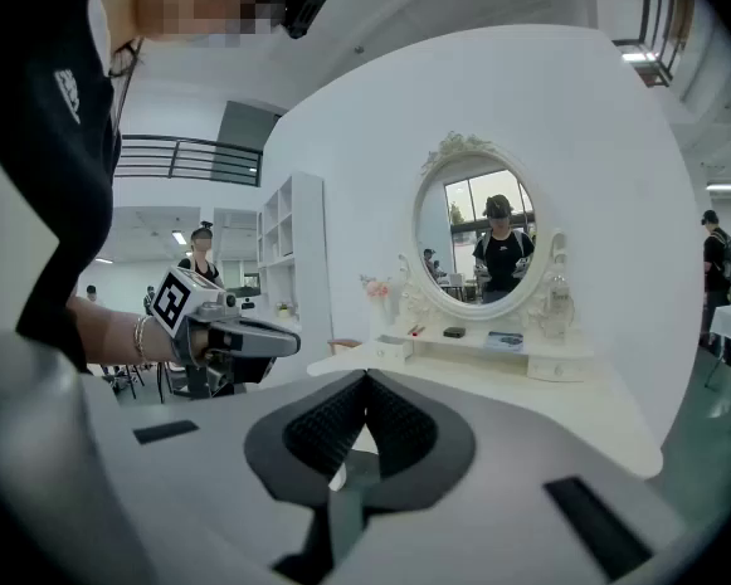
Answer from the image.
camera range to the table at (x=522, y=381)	0.42 m
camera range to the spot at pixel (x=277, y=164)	2.29 m
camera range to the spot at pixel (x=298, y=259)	1.28 m
